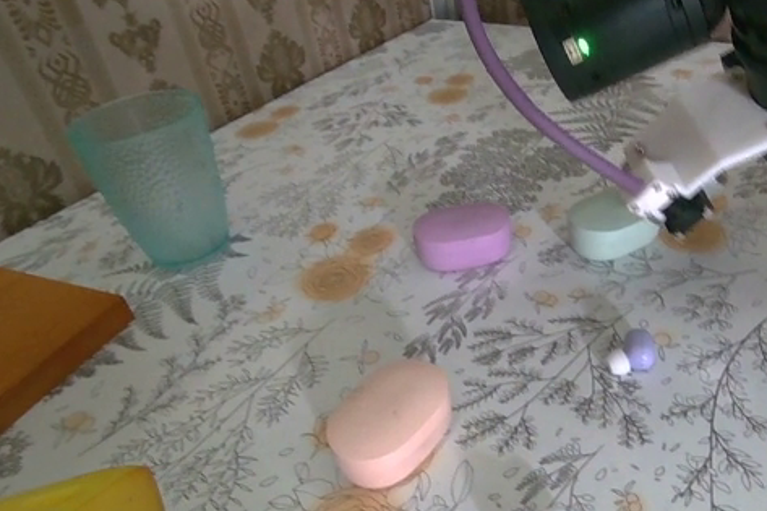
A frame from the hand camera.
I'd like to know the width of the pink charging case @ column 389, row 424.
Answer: Around 1.6 inches
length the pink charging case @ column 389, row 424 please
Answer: Around 2.3 inches
